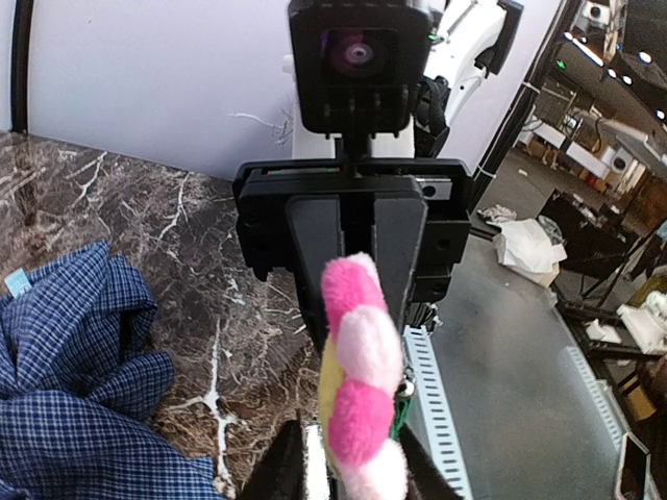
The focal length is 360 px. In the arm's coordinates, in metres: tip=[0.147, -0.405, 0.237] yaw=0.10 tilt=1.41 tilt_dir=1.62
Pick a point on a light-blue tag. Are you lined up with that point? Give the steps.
Light-blue tag: pixel (17, 281)
Spot straight below the gripper: (336, 437)
Error right in the image ≈ -0.232 m
Error up in the image ≈ 0.115 m
Image right, in the arm's axes = (cos(yaw), sin(yaw)) = (cos(0.10), sin(0.10)) = (0.995, 0.100)
Image up, in the arm's axes = (-sin(yaw), cos(yaw)) = (-0.100, 0.995)
Move = error right * image right + error up * image up = -0.232 * (0.995, 0.100) + 0.115 * (-0.100, 0.995) = (-0.242, 0.091) m
New position = tip + move = (0.147, -0.405) + (-0.242, 0.091) = (-0.095, -0.314) m
Length of the move = sqrt((-0.242)^2 + 0.091^2) = 0.259 m
Lined up (within 0.02 m)? 0.259 >= 0.02, so no
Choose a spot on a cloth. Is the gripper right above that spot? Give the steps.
Cloth: pixel (81, 385)
Spot straight below the gripper: (336, 437)
Error right in the image ≈ -0.159 m
Error up in the image ≈ 0.080 m
Image right, in the arm's axes = (cos(yaw), sin(yaw)) = (cos(0.10), sin(0.10)) = (0.995, 0.100)
Image up, in the arm's axes = (-sin(yaw), cos(yaw)) = (-0.100, 0.995)
Move = error right * image right + error up * image up = -0.159 * (0.995, 0.100) + 0.080 * (-0.100, 0.995) = (-0.166, 0.064) m
New position = tip + move = (0.147, -0.405) + (-0.166, 0.064) = (-0.019, -0.341) m
Length of the move = sqrt((-0.166)^2 + 0.064^2) = 0.178 m
Lined up (within 0.02 m)? 0.178 >= 0.02, so no
